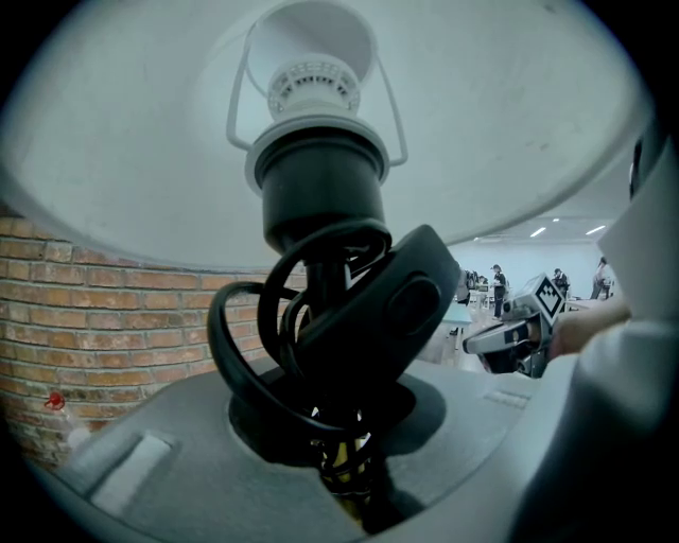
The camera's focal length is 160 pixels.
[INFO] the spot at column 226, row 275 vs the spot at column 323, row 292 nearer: spot at column 323, row 292
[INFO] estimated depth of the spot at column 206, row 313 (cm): 42.9
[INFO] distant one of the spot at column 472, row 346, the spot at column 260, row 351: spot at column 260, row 351
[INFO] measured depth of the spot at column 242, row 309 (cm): 52.6
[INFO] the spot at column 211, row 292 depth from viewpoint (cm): 44.7
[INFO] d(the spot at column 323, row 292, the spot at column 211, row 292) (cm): 56.1
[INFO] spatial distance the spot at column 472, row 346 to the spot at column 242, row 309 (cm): 65.4
